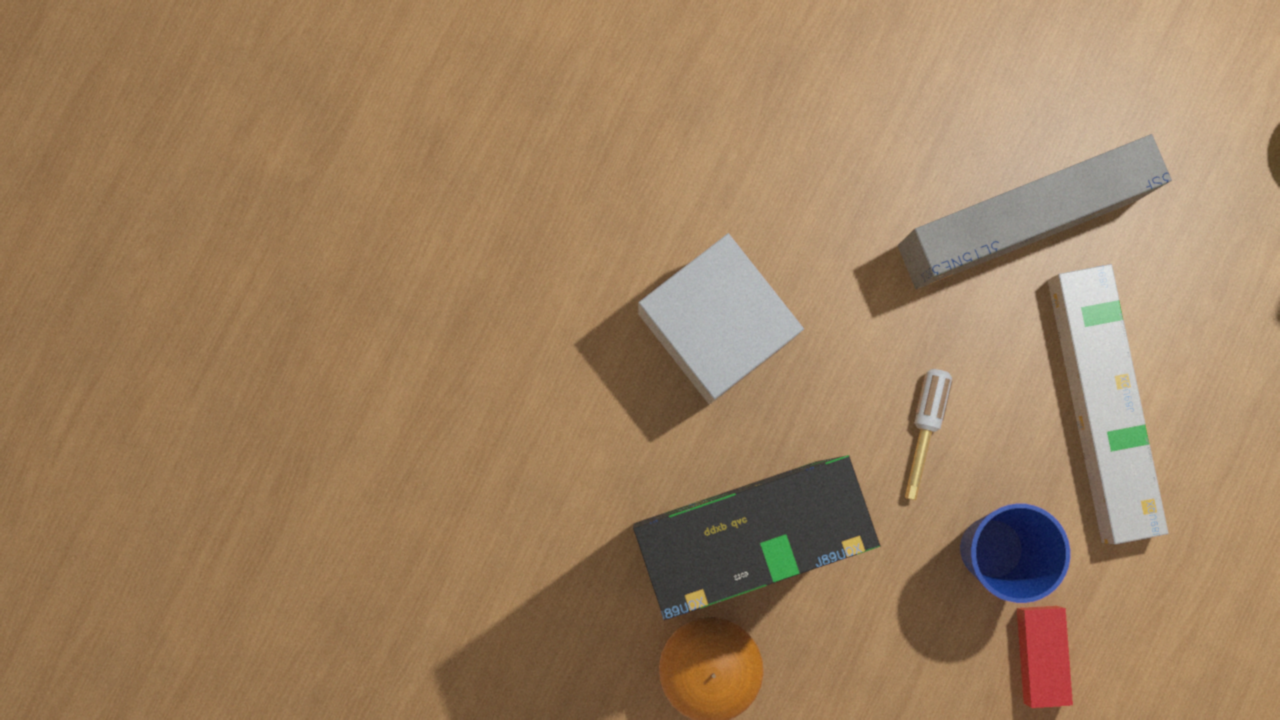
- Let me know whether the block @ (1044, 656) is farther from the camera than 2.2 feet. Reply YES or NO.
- YES
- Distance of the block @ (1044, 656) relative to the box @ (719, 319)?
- It comes to 1.1 feet.
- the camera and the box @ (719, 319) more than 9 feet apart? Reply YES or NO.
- NO
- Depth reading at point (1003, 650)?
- Estimated at 4.3 feet.
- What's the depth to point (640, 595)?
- It's 4.4 feet away.
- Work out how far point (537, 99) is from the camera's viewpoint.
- 4.5 feet from the camera.
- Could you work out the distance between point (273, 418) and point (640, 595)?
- Just about 1.0 feet.
